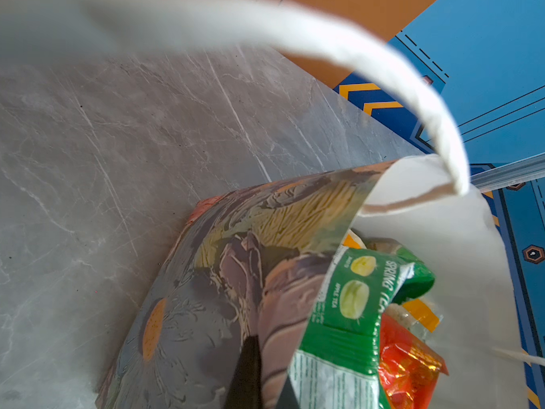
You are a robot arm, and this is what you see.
How distant is the surface at column 540, row 45 from the surface at column 264, row 329? [centimeters] Just the number. 72
How much farther away does the surface at column 540, row 45 sit than the surface at column 283, row 405? [centimeters] Just the number. 44
Guess how far the surface at column 295, row 240 is from the lens. [centimeters] Just the number. 10
Can you tell how far the surface at column 445, row 310 is from the camera? [centimeters] Just the number. 21
